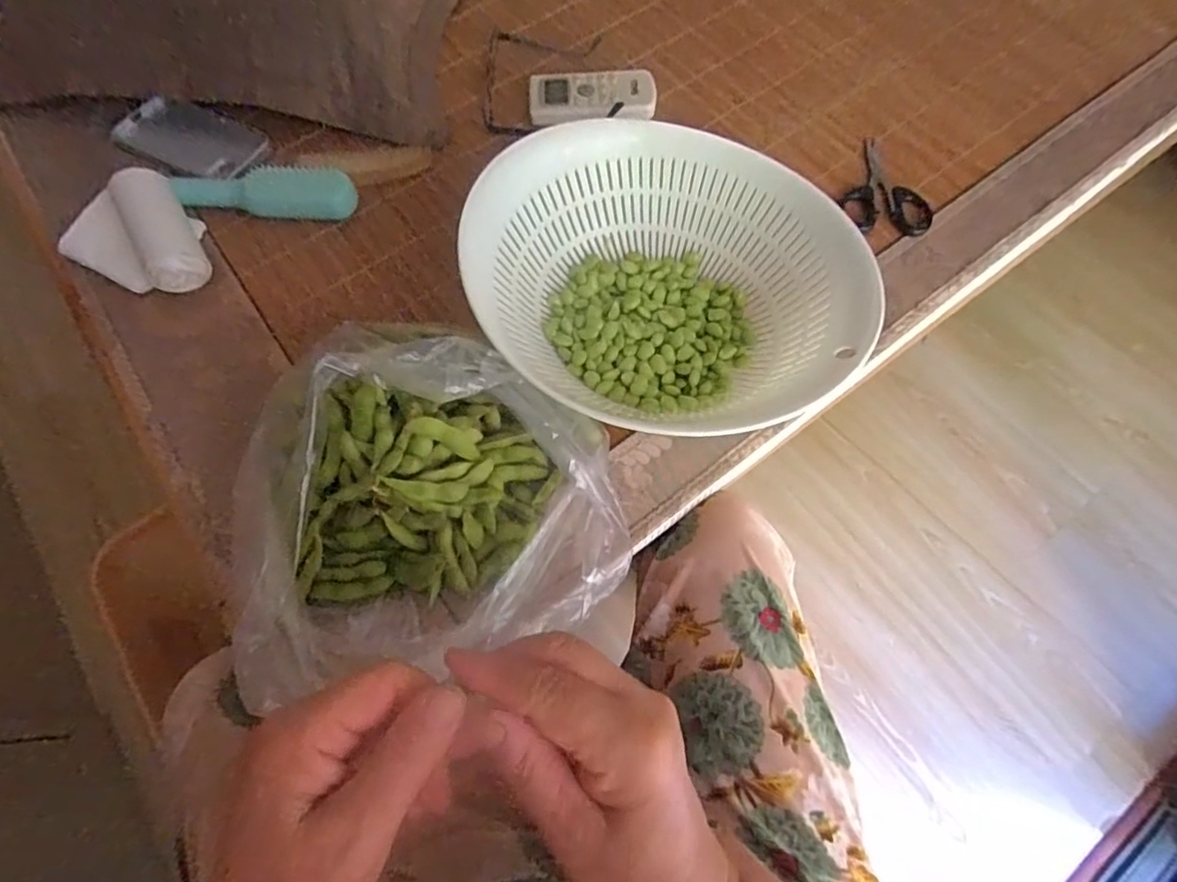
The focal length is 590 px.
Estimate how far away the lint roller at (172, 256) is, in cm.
51.6
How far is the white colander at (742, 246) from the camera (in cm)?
44.8
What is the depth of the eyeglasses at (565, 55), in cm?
60.6
